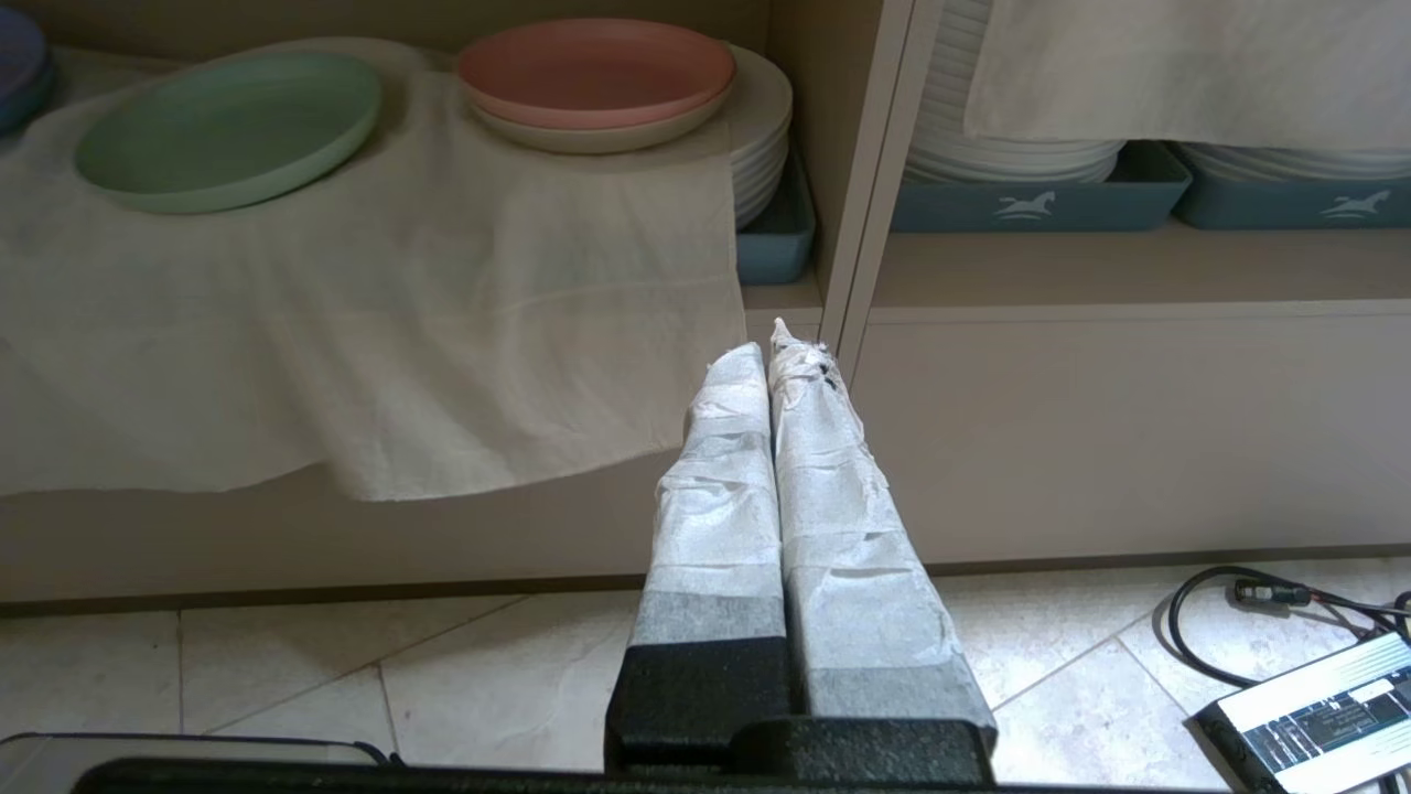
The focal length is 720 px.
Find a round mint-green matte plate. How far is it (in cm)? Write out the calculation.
Pixel: (251, 125)
Endpoints: (77, 168), (380, 103)
Span in pixels = √((380 − 77)² + (168 − 103)²) = 310 px
Physical span ≈ 19.4 cm
Distance = focal length × physical span ÷ span in pixels = 720 × 19.4 ÷ 310 = 45.1 cm
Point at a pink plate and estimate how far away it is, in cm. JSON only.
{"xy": [566, 73], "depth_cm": 54.7}
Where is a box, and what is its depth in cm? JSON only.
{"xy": [1119, 205], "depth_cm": 52.9}
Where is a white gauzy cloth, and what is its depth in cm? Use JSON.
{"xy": [443, 323], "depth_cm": 45.6}
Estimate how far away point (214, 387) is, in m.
0.47
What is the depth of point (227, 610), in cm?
75.1
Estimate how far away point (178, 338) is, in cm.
45.6
